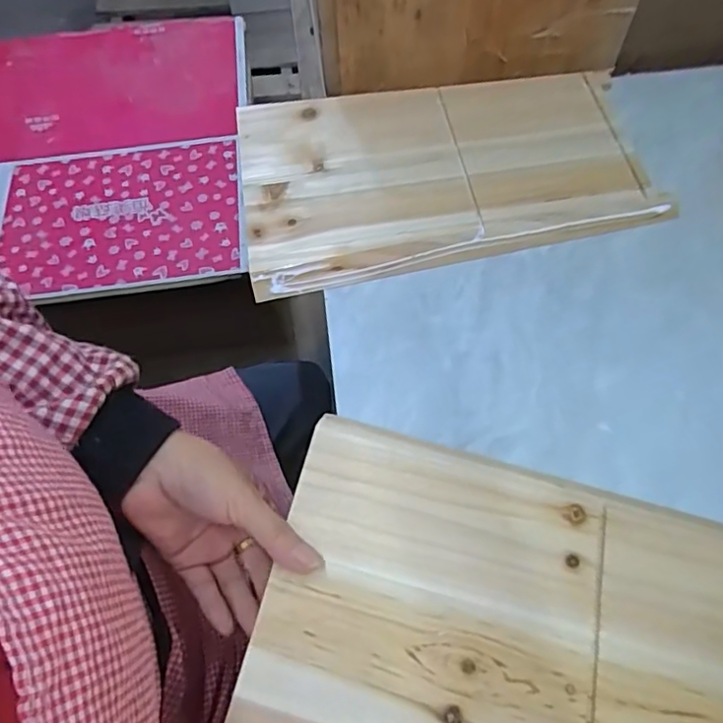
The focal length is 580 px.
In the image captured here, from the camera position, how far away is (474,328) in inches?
18.31

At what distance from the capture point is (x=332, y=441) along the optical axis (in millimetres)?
411

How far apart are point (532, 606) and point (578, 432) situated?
5.19 inches

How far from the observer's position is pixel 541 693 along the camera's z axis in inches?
13.18

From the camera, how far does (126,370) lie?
1.186ft

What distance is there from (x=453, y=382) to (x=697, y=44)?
46.5 centimetres

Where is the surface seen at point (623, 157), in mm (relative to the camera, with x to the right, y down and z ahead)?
(240, -188, 532)

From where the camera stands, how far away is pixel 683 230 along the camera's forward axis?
0.511 m

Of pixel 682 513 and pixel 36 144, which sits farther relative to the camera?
pixel 36 144

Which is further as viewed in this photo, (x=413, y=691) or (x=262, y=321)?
(x=262, y=321)

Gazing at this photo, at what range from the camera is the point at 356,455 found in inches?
15.89

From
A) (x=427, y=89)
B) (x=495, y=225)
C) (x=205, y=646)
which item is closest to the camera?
(x=205, y=646)

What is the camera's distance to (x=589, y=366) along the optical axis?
455mm

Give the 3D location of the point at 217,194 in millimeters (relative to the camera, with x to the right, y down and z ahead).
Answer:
(-230, -266, 923)

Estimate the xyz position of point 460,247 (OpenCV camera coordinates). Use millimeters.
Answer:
(85, -98, 499)

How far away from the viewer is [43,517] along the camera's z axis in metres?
0.205

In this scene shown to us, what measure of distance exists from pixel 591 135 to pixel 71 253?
0.741 meters

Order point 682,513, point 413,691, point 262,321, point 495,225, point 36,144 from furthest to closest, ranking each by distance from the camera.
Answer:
point 262,321 → point 36,144 → point 495,225 → point 682,513 → point 413,691

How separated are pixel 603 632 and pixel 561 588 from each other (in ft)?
0.107

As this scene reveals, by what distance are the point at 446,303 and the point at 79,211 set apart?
2.320ft

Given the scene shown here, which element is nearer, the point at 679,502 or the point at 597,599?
the point at 597,599

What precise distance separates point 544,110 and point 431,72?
119 millimetres

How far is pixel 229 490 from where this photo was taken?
36.2 centimetres
